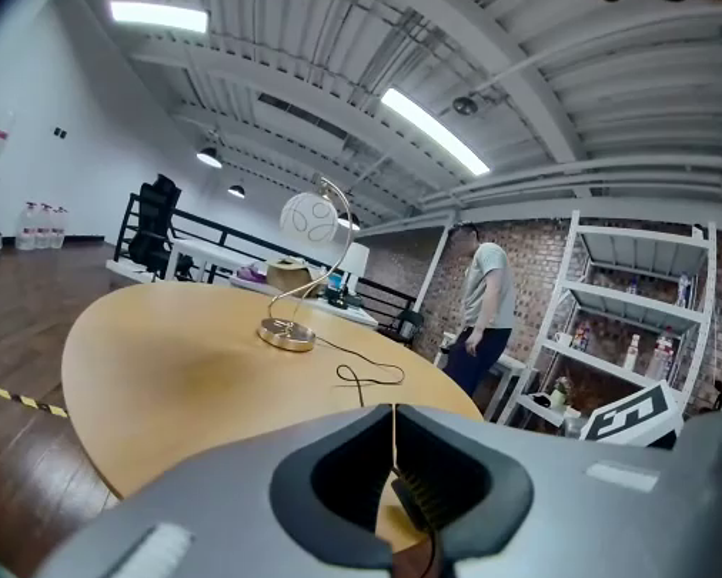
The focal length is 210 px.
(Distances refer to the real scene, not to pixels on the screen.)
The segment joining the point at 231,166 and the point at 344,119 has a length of 4.09 m.
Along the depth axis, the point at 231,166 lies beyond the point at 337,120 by 2.48 m.
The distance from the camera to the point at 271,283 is 1.09 m.
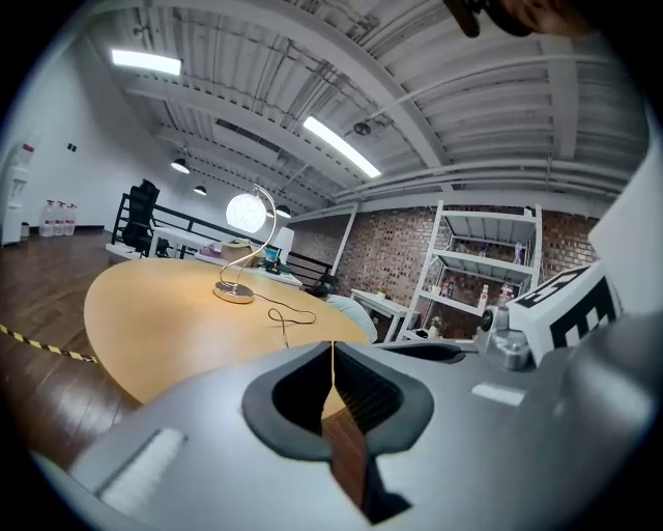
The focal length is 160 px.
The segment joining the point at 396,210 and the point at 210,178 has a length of 5.67 m.
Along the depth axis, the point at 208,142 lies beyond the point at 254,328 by 2.39 m.
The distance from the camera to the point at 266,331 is 0.39 m.
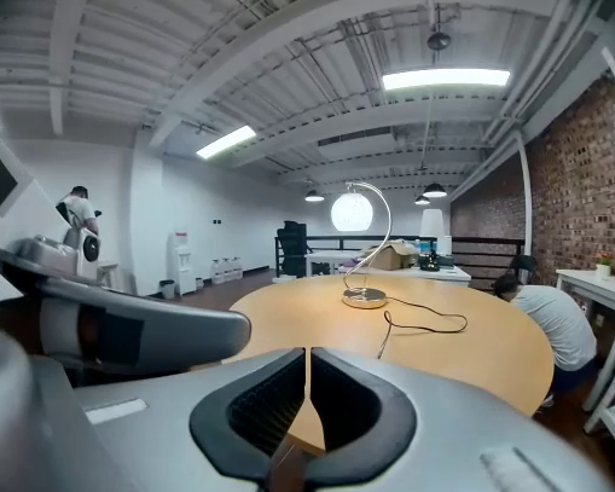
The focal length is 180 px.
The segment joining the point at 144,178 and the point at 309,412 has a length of 3.76 m.
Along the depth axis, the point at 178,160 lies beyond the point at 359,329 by 2.63 m.
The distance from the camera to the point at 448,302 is 0.53 m.
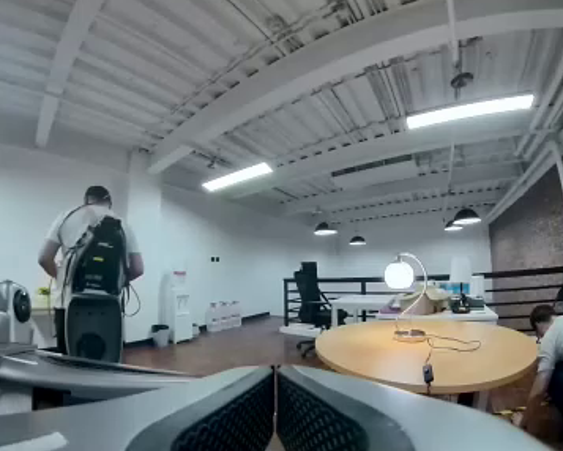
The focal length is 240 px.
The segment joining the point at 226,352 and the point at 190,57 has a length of 3.46 m.
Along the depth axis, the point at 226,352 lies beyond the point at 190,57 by 1.00 m.
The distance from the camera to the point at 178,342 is 3.22 m.
